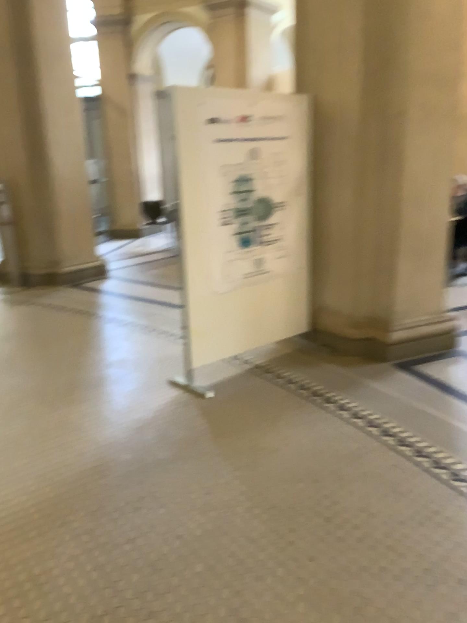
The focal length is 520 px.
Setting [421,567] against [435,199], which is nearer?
[421,567]

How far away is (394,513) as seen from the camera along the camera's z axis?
2271 millimetres

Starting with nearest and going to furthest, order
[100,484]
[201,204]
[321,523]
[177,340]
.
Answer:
[321,523]
[100,484]
[201,204]
[177,340]

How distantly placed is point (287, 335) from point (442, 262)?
1.34 meters

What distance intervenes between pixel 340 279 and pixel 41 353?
2.54 metres

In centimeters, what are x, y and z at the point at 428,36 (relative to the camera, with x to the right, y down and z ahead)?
(129, -181, 346)

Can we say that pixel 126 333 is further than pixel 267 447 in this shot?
Yes

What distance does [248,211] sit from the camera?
11.9 ft

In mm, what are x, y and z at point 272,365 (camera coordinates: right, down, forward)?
(288, 420, 3955)

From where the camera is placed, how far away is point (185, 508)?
7.70 ft

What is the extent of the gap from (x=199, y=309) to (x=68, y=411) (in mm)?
1061

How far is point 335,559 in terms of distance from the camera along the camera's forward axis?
79.6 inches

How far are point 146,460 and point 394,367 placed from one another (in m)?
2.01

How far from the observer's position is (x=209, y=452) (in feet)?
9.13

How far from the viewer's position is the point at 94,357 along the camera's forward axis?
420 centimetres

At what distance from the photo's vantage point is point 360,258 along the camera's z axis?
157 inches

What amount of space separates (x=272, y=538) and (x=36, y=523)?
104 cm

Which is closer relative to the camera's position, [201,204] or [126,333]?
[201,204]

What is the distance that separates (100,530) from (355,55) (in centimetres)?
336

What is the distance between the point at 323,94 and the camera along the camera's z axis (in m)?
3.95

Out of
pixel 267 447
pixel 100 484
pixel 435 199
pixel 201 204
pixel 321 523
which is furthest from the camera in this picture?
pixel 435 199

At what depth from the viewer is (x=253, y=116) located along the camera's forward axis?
3492 millimetres

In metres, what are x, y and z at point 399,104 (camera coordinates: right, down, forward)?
(1.13, -1.41, 3.60)
